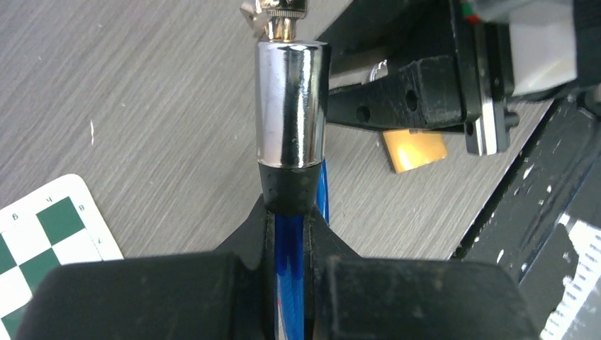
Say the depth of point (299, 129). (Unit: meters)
about 0.097m

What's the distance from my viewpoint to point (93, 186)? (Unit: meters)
about 0.308m

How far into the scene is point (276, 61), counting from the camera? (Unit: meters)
about 0.087m

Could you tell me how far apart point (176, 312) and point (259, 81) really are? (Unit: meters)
about 0.073m

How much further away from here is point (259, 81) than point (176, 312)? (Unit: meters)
about 0.059m

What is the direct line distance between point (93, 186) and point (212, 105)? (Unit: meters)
about 0.145m

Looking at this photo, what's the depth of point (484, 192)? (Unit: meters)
about 0.318m

